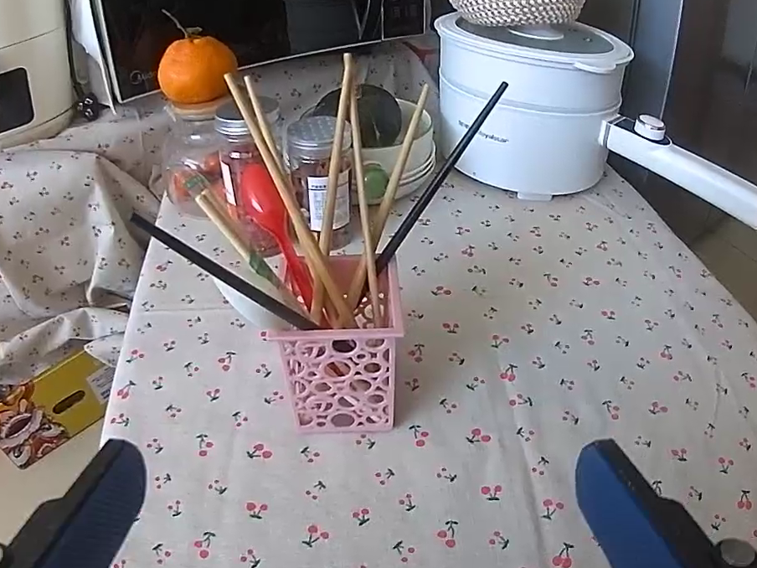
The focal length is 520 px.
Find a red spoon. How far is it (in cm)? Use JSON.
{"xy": [262, 198], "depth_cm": 32.1}
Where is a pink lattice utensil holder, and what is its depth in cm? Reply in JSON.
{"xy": [341, 372], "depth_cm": 31.3}
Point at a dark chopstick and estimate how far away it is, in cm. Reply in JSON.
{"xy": [262, 300], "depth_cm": 25.3}
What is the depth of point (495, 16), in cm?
48.2
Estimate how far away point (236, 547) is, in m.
0.286
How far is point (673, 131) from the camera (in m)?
0.635
